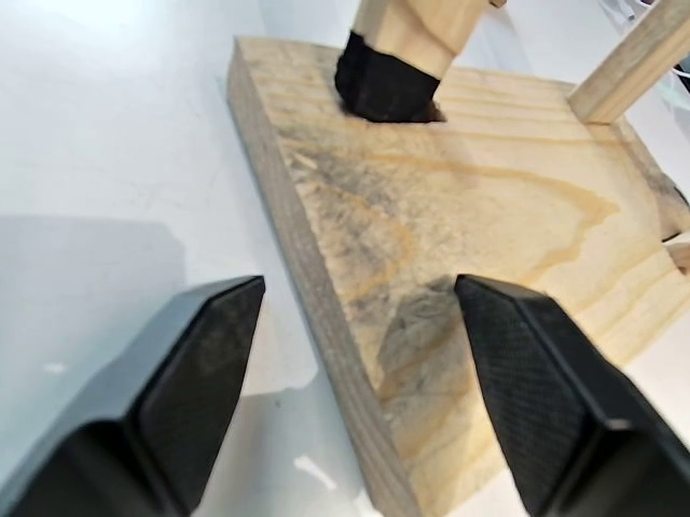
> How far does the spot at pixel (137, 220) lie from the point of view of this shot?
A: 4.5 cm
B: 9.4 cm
B
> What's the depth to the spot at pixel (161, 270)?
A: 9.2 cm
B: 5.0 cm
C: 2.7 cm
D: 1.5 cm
A
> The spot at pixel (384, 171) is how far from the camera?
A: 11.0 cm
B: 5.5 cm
A
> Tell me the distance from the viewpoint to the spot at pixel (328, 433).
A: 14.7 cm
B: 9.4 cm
B
